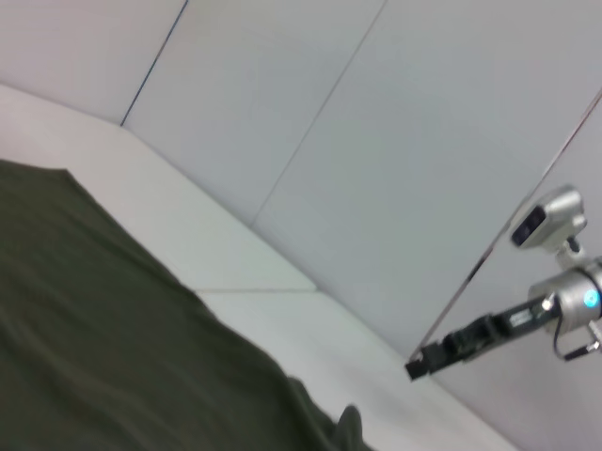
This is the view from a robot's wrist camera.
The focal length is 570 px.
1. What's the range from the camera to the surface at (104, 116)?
Approx. 118.2 cm.
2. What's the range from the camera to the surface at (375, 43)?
Approx. 99.7 cm.
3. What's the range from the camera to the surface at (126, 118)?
Approx. 122.3 cm.
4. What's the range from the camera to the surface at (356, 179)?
Approx. 99.9 cm.
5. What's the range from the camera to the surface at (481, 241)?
Approx. 89.9 cm.
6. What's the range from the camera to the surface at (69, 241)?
Approx. 59.7 cm.
